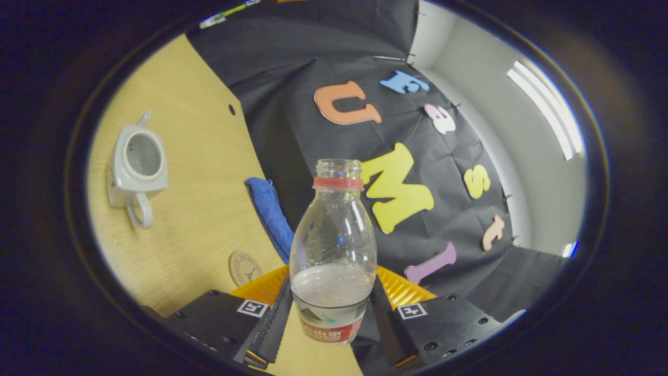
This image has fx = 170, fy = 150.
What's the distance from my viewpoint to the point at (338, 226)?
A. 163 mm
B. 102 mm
B

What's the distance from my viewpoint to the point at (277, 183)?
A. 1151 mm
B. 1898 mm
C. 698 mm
C

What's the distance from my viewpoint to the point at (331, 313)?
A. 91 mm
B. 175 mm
A

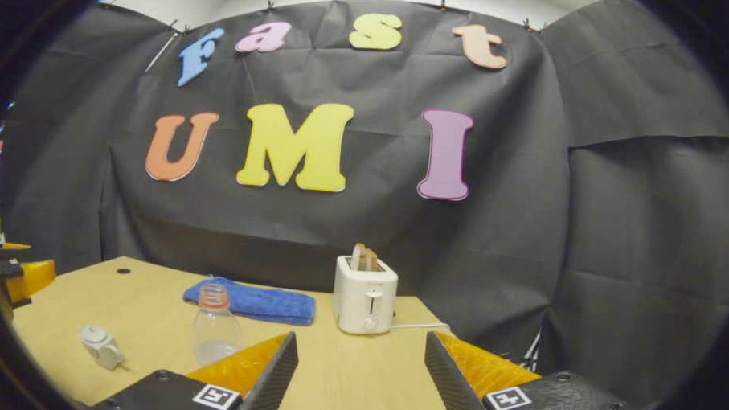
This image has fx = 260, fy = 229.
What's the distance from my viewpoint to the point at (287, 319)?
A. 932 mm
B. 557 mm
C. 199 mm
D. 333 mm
B

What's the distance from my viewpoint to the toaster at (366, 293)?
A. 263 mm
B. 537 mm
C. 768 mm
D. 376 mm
B

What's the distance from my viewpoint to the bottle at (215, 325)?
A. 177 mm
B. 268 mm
B

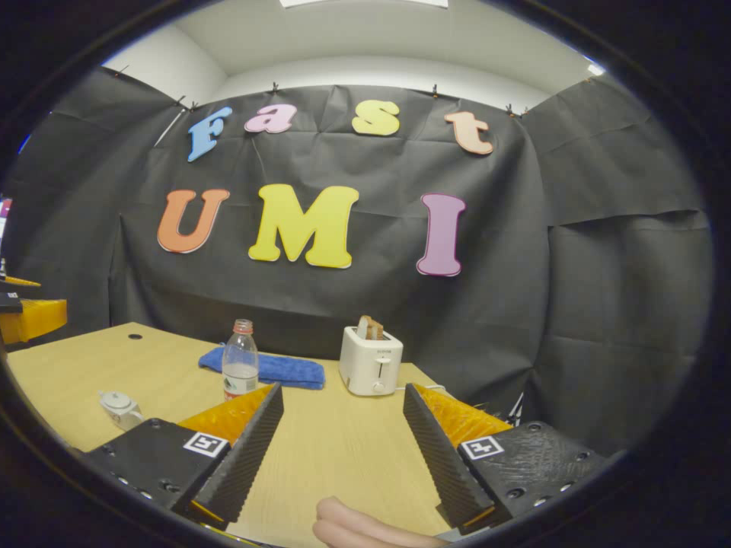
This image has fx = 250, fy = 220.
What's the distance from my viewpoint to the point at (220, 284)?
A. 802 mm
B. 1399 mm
A

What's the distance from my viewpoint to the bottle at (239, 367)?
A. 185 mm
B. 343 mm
B

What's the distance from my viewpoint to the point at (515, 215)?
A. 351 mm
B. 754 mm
B

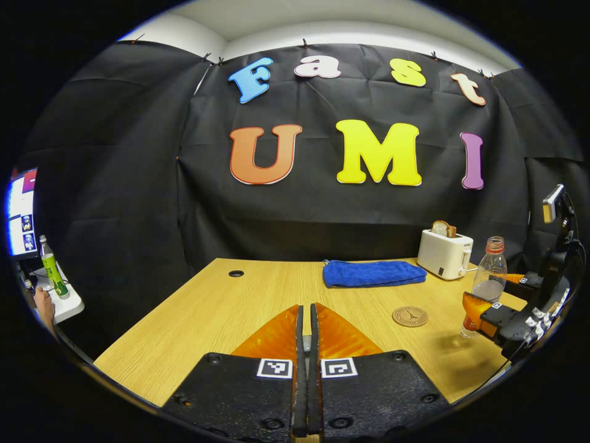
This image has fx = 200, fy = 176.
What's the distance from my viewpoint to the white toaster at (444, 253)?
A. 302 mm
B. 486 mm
B

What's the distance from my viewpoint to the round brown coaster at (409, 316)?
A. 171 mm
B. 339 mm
B

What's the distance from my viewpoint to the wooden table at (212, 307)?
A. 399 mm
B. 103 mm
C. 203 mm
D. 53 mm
A

